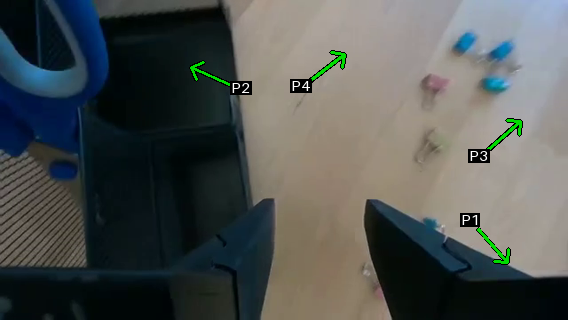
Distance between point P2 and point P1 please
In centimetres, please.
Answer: 26.9
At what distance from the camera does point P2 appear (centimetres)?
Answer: 20.9
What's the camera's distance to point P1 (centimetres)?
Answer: 20.6
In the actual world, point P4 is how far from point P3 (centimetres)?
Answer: 14.7
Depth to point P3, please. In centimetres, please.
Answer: 22.1
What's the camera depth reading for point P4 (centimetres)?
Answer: 21.9
